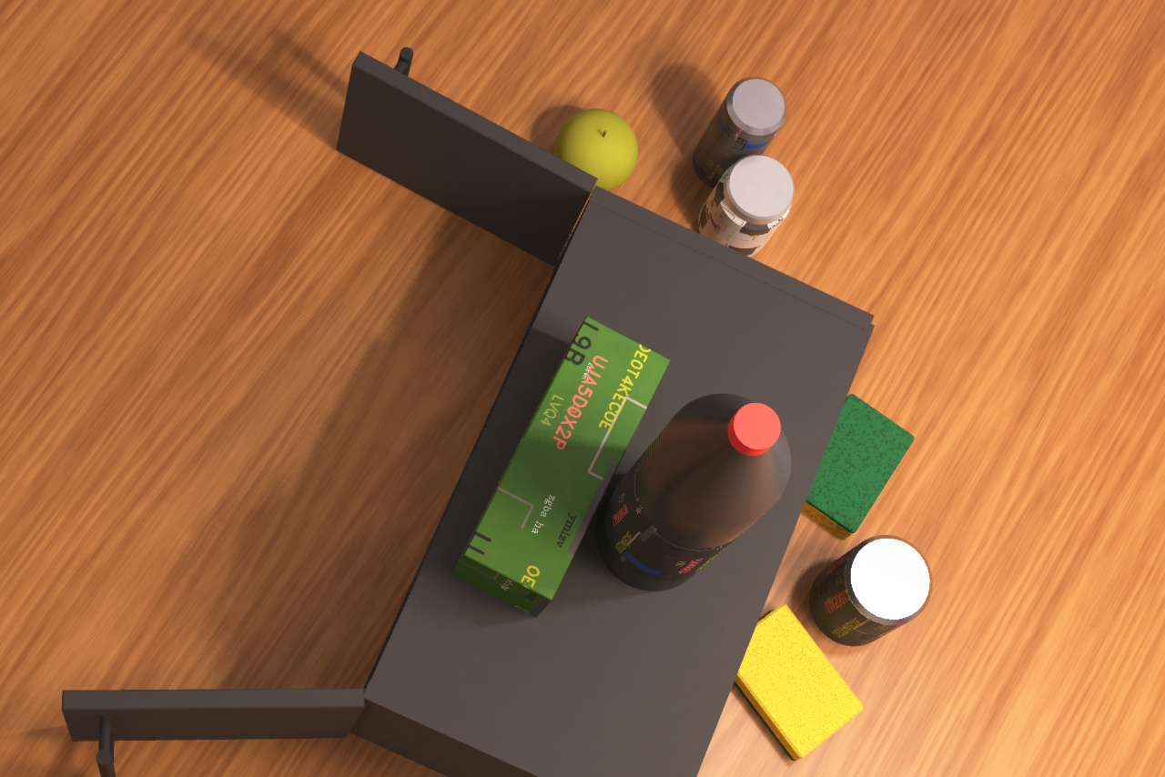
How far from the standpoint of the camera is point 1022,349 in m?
1.931

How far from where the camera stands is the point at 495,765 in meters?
1.594

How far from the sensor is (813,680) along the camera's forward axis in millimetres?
1782

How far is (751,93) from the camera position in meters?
1.803

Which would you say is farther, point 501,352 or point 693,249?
point 501,352

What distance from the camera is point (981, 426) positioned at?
1902 mm

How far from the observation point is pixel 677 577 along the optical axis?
1571mm

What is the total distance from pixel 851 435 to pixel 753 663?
217 millimetres

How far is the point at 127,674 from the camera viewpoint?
5.605 feet

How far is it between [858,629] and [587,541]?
27.3 cm

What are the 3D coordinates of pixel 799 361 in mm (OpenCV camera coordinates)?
(171, -21, 1694)

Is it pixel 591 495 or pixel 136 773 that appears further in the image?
pixel 136 773

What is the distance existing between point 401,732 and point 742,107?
0.589m

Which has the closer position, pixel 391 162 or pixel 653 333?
pixel 653 333

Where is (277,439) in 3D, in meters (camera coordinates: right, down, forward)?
(-0.253, 0.043, 1.784)

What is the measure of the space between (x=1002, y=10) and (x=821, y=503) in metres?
0.535

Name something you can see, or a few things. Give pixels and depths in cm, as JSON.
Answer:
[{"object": "can", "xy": [871, 590], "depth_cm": 172.4}, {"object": "jar", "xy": [748, 204], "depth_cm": 181.2}]

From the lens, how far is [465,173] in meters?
1.780
